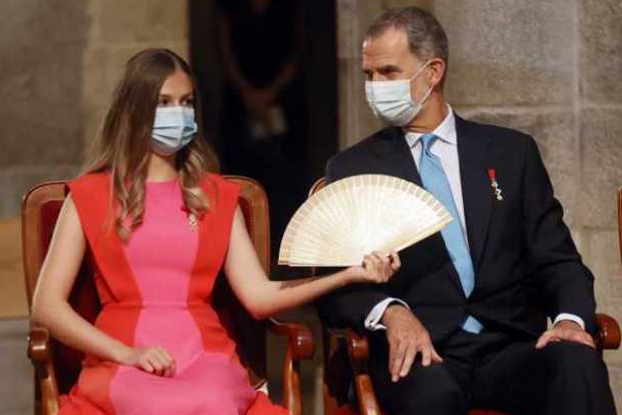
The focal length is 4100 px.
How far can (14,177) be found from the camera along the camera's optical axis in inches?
802

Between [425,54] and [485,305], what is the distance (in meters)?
0.82

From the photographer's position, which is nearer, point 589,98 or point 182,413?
point 182,413

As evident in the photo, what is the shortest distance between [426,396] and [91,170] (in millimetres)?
1318

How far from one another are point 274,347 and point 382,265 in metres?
4.47

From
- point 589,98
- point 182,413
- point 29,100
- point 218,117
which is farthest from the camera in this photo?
point 218,117

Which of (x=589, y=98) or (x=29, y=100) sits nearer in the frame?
(x=589, y=98)

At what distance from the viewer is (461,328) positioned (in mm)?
12399

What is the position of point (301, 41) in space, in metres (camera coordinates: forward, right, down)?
(23.59, -0.05, -0.96)

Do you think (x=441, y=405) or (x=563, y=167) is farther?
(x=563, y=167)

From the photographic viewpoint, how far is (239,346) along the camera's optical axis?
12.6m

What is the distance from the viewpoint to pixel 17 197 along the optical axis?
20.3m

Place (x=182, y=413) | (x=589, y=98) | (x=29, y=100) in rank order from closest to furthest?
(x=182, y=413) < (x=589, y=98) < (x=29, y=100)

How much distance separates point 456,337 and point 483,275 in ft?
0.77

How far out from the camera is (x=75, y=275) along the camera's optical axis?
1192 centimetres

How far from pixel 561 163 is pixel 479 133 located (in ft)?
7.50

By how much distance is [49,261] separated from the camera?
11.9 m

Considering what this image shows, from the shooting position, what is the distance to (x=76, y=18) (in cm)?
1947

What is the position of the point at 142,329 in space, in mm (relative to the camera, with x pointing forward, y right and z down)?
(11906, -489, 353)

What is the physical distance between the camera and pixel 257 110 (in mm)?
23734

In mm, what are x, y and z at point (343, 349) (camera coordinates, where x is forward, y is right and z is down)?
(12320, 97, 426)

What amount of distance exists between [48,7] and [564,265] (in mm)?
7781

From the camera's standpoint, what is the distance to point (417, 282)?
12445 mm
